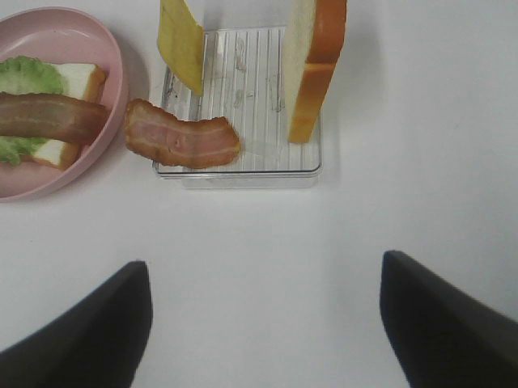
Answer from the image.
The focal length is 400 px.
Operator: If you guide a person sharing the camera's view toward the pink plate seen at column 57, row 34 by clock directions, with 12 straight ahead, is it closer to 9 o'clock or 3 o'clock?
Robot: 9 o'clock
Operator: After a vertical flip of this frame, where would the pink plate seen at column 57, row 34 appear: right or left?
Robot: left
